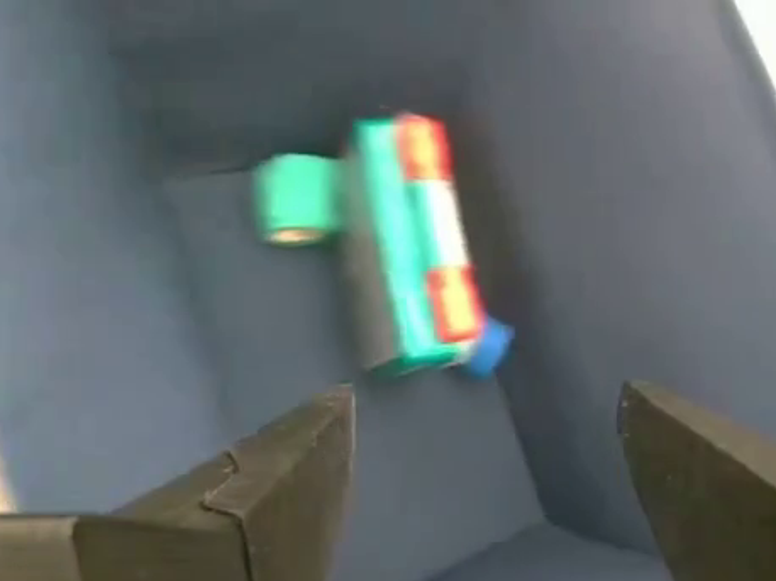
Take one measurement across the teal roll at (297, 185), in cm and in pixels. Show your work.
Real span: about 6.4 cm
Edge pixels: (296, 153), (299, 244)
Span in pixels = sqrt((299 - 296)^2 + (244 - 153)^2) = 91 px
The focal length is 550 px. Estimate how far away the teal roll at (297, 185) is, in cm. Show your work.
Depth = focal length * real span / span in pixels = 550 * 6.4 / 91 = 38.7 cm
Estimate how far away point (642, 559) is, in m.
0.345
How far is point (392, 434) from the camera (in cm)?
40.5
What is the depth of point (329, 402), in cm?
9.5
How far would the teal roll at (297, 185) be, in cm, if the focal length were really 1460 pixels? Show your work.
Depth = focal length * real span / span in pixels = 1460 * 6.4 / 91 = 102.7 cm
